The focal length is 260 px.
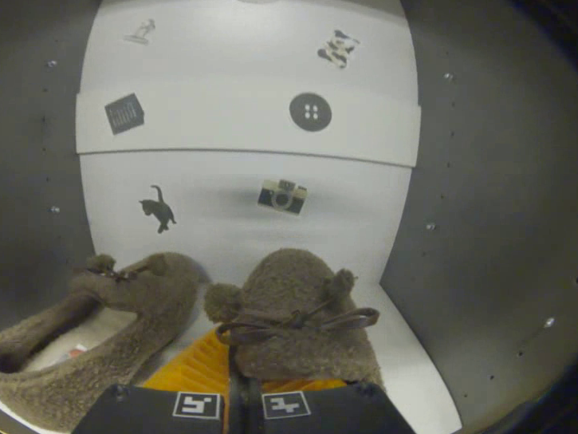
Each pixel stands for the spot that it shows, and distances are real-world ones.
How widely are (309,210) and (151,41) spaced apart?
0.25 m

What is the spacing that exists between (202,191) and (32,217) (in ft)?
0.52

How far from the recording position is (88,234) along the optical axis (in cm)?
22.1

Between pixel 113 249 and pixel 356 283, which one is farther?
pixel 356 283

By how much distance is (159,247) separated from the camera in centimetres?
24.3

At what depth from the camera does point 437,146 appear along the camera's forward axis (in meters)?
0.21

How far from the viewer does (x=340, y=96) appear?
0.22 m

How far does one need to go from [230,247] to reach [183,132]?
135mm

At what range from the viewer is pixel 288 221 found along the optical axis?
0.25 metres

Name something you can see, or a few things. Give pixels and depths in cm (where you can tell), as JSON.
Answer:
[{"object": "cabinet floor", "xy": [415, 378], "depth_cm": 16.2}, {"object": "round button", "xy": [310, 112], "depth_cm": 21.8}, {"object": "black cat", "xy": [159, 210], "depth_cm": 22.8}, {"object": "white back panel", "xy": [244, 211], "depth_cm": 24.1}, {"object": "dark bow", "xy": [292, 321]}]

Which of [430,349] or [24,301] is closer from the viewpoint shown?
[24,301]

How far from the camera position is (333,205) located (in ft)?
0.83

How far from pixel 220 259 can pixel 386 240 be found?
18.1cm

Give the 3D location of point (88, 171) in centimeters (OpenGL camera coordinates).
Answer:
(-19.5, 5.7, -20.1)

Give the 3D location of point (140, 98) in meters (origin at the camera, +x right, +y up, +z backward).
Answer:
(-0.128, 0.128, -0.187)

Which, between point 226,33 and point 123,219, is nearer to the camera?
point 226,33

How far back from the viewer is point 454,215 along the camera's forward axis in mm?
191

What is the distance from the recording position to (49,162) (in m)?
0.15
